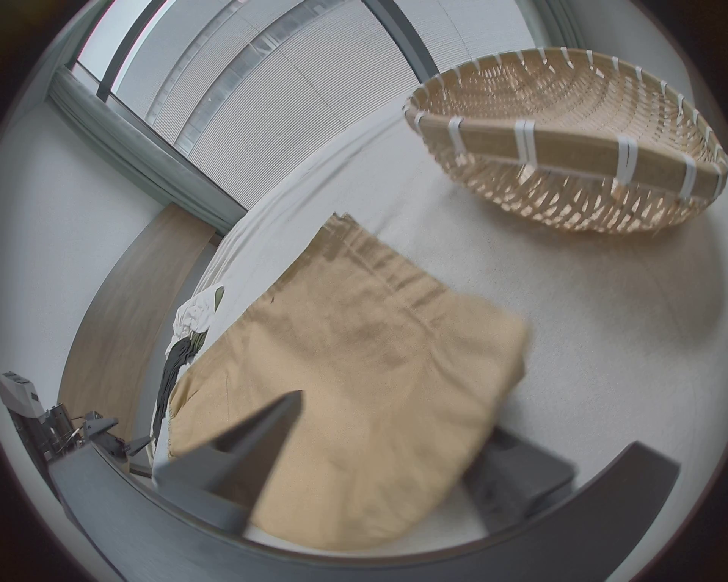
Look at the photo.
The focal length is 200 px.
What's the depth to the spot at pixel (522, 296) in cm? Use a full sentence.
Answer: The image puts the spot at pixel (522, 296) at a depth of 8.5 centimetres.
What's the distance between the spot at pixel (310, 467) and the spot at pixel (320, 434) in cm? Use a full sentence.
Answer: distance from the spot at pixel (310, 467) to the spot at pixel (320, 434) is roughly 2.6 centimetres
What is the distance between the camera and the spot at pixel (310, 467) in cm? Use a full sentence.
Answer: From where the picture was taken, the spot at pixel (310, 467) is about 10.5 centimetres away.
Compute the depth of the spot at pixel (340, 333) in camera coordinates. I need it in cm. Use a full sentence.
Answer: The estimated depth of the spot at pixel (340, 333) from the camera is 15.1 centimetres.
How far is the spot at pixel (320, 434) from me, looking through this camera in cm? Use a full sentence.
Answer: From the viewpoint of this photo, the spot at pixel (320, 434) is 11.5 centimetres away.
